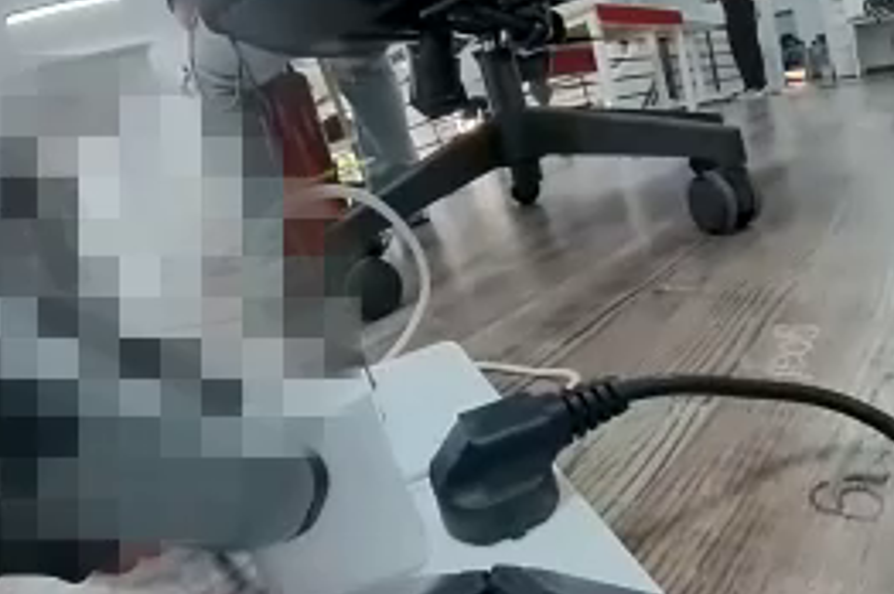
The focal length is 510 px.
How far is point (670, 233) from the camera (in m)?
0.512
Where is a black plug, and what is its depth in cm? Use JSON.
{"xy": [489, 472], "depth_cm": 13.4}
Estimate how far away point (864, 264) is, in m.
0.308
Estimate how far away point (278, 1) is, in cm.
52.2
